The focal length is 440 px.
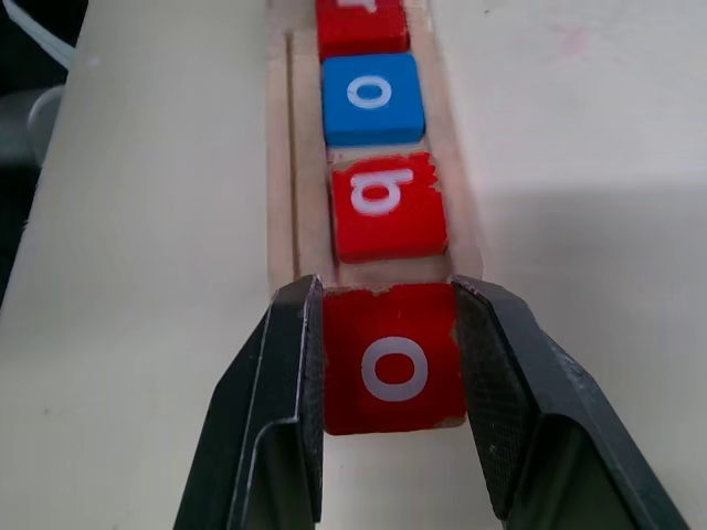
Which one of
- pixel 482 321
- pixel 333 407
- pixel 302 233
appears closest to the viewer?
pixel 482 321

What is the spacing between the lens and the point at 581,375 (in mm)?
64

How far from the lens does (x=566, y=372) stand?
0.064 m

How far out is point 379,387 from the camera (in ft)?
0.324

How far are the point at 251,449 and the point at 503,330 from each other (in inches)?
1.67

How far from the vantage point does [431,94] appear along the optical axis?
141mm

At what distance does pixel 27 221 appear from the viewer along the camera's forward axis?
15.1cm

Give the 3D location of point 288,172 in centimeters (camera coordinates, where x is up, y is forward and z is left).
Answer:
(2.8, 13.5, 1.8)

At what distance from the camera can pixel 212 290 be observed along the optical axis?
129mm

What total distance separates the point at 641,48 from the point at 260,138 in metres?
0.140

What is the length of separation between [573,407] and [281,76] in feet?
0.440

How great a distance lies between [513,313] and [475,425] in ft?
0.079

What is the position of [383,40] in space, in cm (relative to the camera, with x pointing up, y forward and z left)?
(7.6, 14.6, -1.2)

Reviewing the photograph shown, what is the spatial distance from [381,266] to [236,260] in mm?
45

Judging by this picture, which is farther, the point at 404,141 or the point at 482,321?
the point at 404,141

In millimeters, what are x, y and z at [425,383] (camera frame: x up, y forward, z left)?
(-27, 99, -18)

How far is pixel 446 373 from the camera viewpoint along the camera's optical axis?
0.099 meters

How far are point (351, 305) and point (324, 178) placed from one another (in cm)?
5.1

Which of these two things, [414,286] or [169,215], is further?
[169,215]

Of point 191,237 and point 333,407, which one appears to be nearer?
point 333,407

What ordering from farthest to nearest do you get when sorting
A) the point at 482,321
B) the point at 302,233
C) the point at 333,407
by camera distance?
the point at 302,233, the point at 333,407, the point at 482,321

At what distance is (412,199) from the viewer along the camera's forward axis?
121mm

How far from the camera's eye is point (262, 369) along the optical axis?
0.066 m
